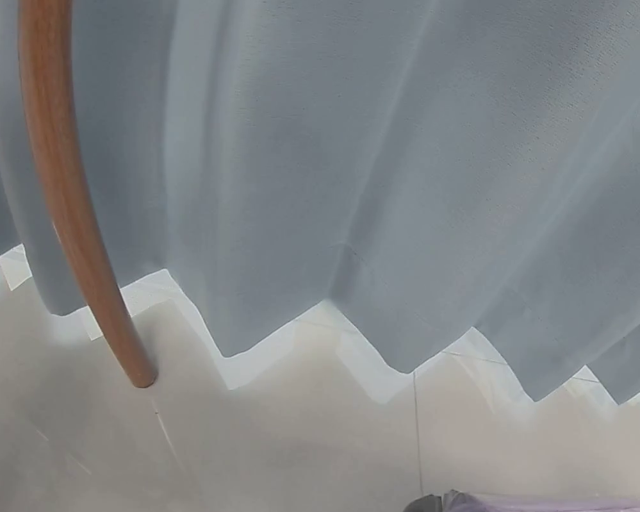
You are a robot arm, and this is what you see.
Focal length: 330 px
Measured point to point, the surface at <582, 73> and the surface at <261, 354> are 39.8 cm apart.
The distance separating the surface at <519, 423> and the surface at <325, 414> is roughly 27.9 cm.
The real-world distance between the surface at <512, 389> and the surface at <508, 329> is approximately 12.9 cm.
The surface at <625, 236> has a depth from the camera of 22.2 cm.
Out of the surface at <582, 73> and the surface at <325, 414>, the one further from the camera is the surface at <325, 414>.
